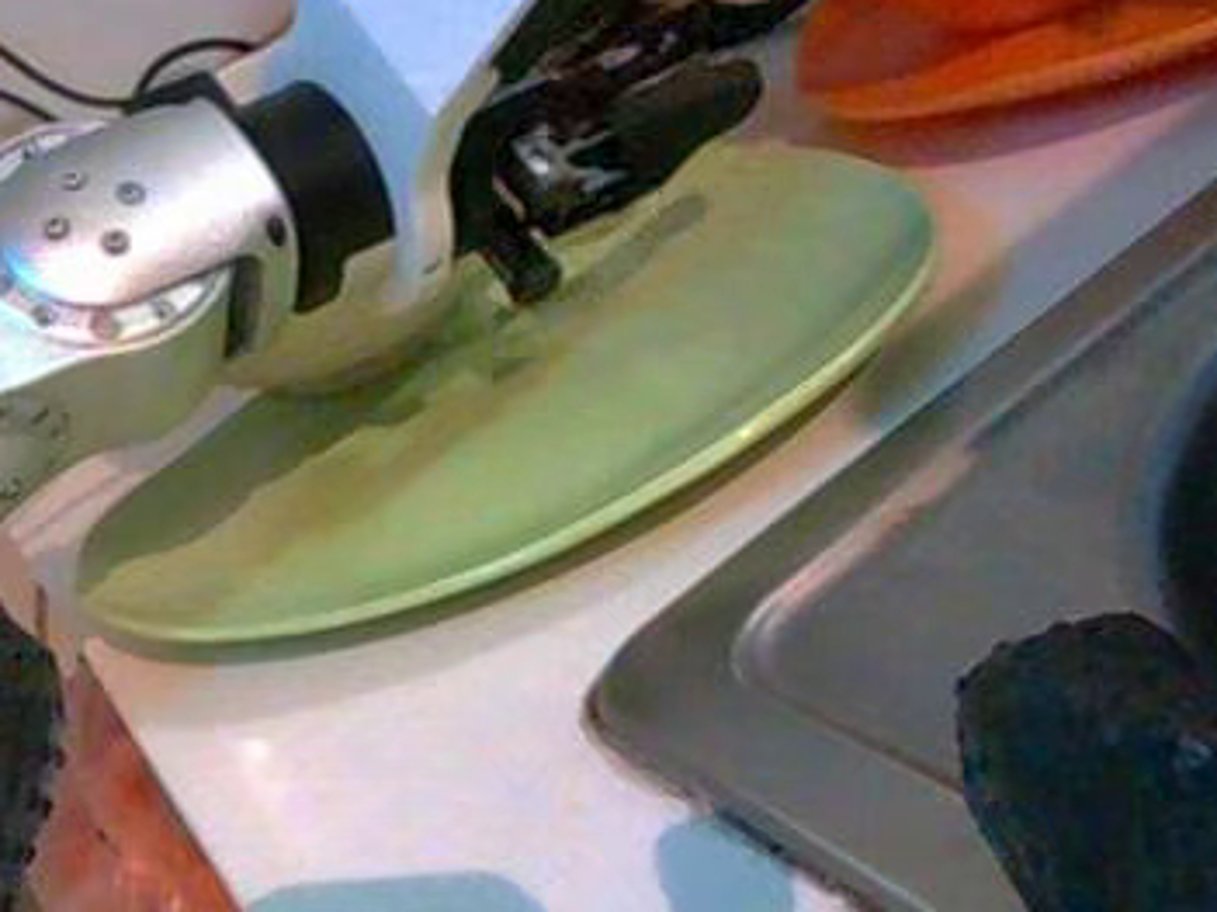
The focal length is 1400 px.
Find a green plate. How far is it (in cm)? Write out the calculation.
Location: (750, 286)
Edge pixels: (110, 627), (922, 197)
Size in the image = sqrt((922 - 110)^2 + (627 - 197)^2) = 919 px
Physical size: about 21.2 cm
Distance = focal length * physical size / size in the image = 1400 * 21.2 / 919 = 32.3 cm
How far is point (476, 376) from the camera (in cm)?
35.9
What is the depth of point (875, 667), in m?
0.210
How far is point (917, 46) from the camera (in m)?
0.406
